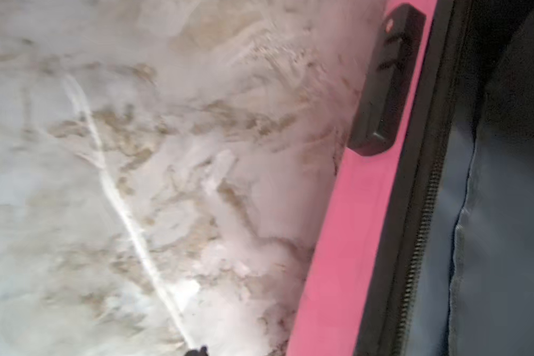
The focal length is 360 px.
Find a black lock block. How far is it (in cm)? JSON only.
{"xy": [387, 81], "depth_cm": 17.8}
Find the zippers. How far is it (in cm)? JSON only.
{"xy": [417, 250], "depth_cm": 14.2}
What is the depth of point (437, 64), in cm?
16.4
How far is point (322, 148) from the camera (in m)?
0.265
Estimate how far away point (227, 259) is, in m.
0.229
